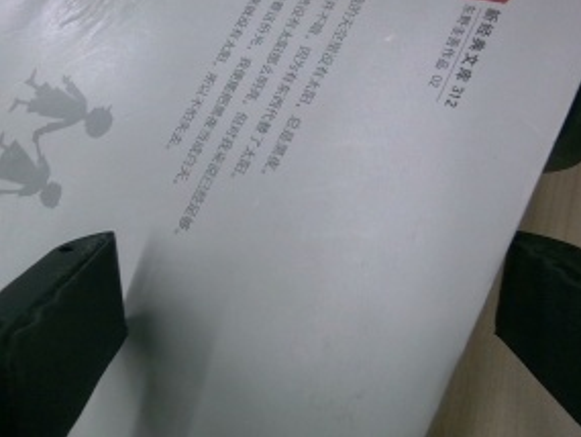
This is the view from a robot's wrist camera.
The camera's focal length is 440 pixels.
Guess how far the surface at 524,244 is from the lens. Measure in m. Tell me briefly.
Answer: That's 0.082 m.
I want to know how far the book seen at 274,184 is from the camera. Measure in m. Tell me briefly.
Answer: The camera is 0.102 m from the book seen at 274,184.
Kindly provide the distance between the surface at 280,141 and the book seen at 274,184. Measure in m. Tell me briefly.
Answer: approx 0.011 m
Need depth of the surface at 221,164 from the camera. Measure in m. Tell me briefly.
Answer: It's about 0.108 m away.
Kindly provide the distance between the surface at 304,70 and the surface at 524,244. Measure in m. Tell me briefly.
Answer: 0.062 m
